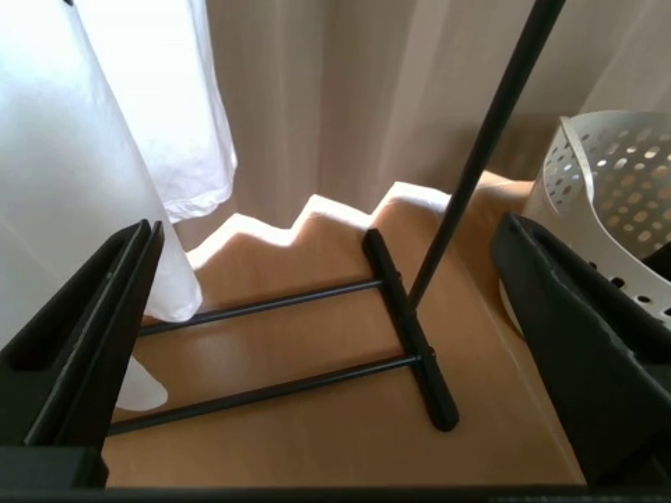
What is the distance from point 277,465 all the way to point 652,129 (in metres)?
0.843

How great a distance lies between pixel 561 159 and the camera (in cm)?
69.7

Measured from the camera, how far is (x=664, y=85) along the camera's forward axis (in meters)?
0.993

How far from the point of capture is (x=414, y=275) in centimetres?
96.6

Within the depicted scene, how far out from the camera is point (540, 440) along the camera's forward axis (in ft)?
2.578

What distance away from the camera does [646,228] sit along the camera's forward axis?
959 millimetres

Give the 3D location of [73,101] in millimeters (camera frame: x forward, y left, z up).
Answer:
(255, 154, 89)

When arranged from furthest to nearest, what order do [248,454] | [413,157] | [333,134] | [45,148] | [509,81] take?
1. [413,157]
2. [333,134]
3. [248,454]
4. [509,81]
5. [45,148]

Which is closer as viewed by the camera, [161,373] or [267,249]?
[161,373]

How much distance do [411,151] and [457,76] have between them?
7.78 inches

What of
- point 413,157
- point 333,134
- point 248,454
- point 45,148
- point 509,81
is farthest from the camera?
point 413,157

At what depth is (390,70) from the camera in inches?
27.89

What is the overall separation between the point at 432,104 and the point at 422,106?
0.063 ft

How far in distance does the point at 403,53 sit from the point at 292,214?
1.276 feet

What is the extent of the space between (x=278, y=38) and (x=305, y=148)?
0.860ft

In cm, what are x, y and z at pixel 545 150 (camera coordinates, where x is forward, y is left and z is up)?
(104.6, -45.9, 22.3)

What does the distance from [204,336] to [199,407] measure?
0.137 meters

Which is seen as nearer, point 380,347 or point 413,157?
point 380,347

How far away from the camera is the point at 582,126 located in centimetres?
79.1

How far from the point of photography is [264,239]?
992 millimetres

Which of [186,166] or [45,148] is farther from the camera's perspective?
[186,166]

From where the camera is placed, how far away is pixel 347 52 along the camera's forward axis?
0.707 m

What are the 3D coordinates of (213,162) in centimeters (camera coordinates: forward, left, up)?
(54.4, 14.7, 10.8)
